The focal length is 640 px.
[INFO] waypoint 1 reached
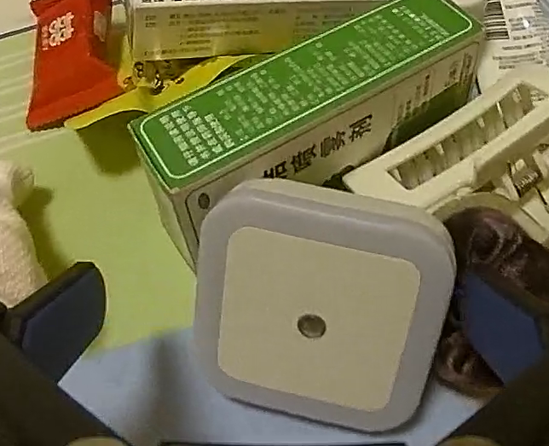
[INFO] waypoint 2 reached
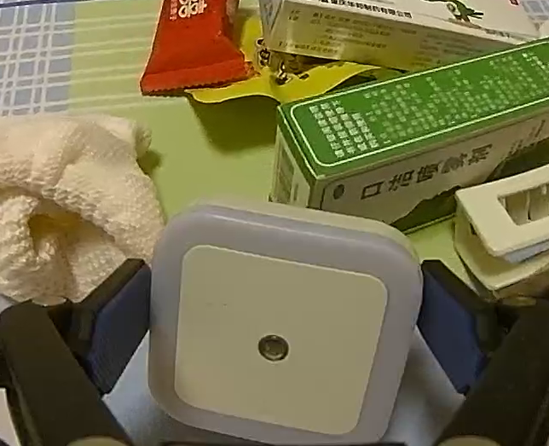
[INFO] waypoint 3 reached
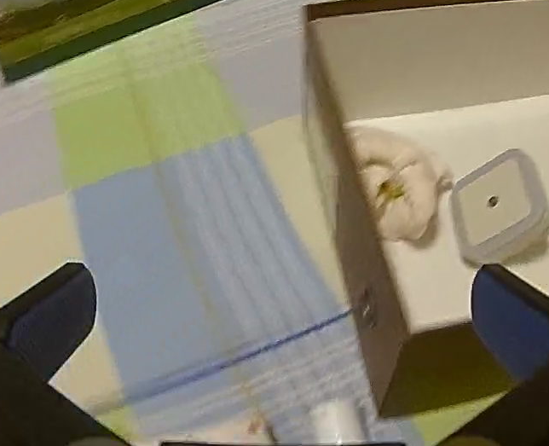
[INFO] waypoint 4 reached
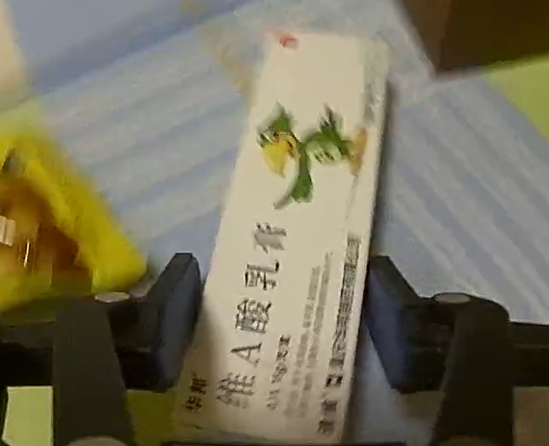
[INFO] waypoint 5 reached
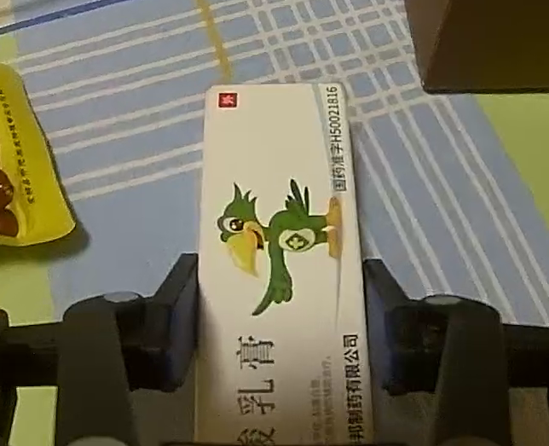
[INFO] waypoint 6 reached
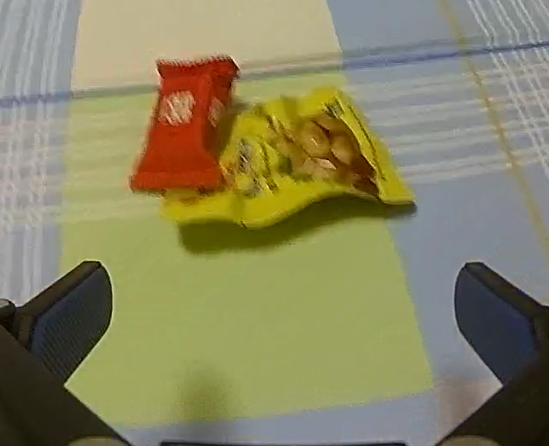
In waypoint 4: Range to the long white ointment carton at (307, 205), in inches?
6.1

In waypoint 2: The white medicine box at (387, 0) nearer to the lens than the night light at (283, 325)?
no

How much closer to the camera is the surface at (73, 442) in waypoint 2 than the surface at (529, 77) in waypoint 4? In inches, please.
5.9

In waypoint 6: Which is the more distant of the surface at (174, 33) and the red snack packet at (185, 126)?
surface at (174, 33)

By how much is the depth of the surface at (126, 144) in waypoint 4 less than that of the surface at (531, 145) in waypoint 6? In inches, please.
3.7

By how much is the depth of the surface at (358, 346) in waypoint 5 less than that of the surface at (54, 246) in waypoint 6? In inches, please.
5.4

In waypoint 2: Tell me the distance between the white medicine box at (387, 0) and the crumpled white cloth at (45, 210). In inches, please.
6.1

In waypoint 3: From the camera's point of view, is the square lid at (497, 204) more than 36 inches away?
no

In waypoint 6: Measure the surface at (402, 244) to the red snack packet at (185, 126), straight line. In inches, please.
4.3

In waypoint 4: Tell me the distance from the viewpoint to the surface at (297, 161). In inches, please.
6.3

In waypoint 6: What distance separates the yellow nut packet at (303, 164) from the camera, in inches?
11.0

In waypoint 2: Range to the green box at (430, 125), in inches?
7.6

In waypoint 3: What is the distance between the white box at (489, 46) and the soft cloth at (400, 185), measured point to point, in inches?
5.8

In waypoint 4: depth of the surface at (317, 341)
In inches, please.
5.7

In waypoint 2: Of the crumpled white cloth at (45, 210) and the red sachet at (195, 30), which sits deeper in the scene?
red sachet

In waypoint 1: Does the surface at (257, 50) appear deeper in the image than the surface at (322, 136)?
yes

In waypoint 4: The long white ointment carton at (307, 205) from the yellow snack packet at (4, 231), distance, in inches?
3.5

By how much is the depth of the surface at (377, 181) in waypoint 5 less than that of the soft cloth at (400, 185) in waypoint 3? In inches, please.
8.4

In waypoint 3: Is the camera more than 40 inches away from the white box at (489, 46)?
no

